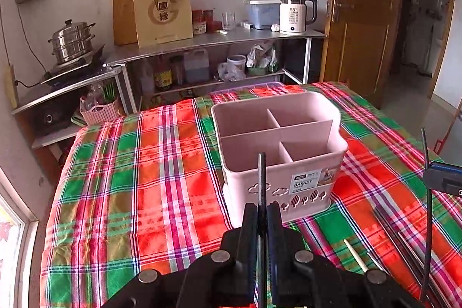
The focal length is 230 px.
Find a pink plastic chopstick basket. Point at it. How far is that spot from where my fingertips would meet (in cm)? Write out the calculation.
Where the fingertips would meet: pixel (263, 210), depth ~ 13.1 cm
Pink plastic chopstick basket: pixel (296, 128), depth ~ 27.8 cm
Ahead = object depth - fingertip depth = 27.8 - 13.1 = 14.7 cm
Right of the fingertips ~ 4.0 cm
Down from the fingertips ~ -6.1 cm
Total distance = sqrt(ahead**2 + right**2 + down**2) = sqrt(14.7**2 + 4.0**2 + (-6.1)**2) = 16.4 cm
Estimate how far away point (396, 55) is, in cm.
275.0
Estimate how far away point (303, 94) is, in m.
0.309
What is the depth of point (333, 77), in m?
1.460
